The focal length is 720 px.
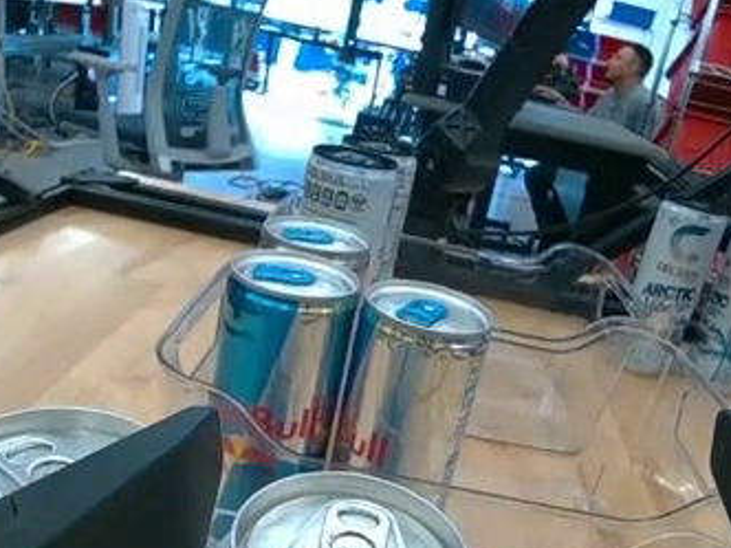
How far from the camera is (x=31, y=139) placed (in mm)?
3628

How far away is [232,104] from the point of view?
2.377 meters

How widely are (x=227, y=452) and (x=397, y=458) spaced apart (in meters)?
0.068

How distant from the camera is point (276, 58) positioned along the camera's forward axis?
3567mm

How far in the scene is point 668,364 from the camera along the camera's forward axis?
614 millimetres

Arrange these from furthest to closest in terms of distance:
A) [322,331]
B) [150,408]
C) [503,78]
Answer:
[503,78], [150,408], [322,331]

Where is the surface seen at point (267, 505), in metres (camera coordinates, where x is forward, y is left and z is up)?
(0.174, 0.024, -0.057)

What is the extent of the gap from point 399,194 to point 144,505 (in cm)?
39.8

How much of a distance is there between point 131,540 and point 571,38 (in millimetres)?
646

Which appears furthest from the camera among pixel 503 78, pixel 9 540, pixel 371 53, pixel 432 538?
pixel 371 53

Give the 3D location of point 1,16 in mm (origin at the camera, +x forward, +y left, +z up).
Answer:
(3766, 1817, 1285)

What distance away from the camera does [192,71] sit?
2276 millimetres

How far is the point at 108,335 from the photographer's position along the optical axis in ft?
1.630

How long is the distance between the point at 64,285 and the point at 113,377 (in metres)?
0.152

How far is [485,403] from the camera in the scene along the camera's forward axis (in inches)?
19.44

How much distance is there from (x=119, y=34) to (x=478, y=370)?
361.6 cm

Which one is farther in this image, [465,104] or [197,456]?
[465,104]

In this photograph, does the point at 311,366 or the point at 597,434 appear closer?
the point at 311,366

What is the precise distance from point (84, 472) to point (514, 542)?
319 millimetres

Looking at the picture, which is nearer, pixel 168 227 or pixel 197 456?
pixel 197 456

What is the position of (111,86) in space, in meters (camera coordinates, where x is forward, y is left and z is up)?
(2.515, 0.855, 0.630)

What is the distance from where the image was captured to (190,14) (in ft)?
7.328

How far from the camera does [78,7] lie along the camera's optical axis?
3.941 meters
